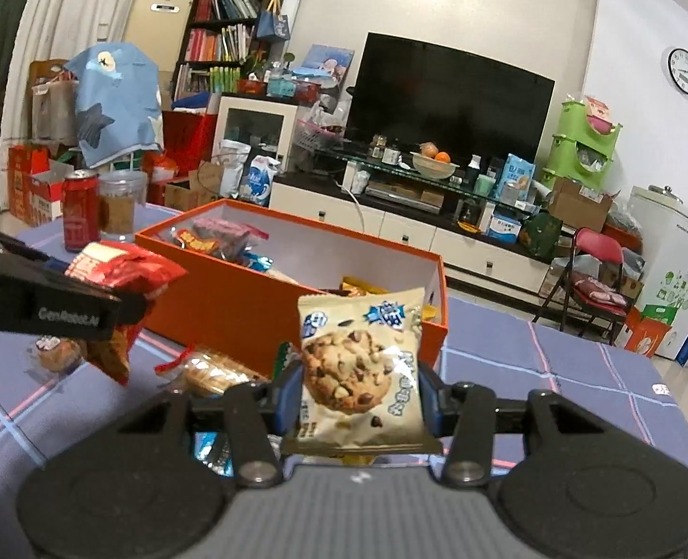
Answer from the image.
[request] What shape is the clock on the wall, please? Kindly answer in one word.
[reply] Round
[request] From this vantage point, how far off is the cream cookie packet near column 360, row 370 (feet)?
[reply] 0.4 ft.
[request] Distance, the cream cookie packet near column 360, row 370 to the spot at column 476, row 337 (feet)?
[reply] 1.2 ft.
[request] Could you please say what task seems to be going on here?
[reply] Snack packets seem to be being moved between the table and the orange box.
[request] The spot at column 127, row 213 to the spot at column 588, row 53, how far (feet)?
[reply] 8.3 ft.
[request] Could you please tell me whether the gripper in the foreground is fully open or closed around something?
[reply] It is closed around a snack packet.
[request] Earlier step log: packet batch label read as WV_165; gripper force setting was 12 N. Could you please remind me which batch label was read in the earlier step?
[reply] WV_165
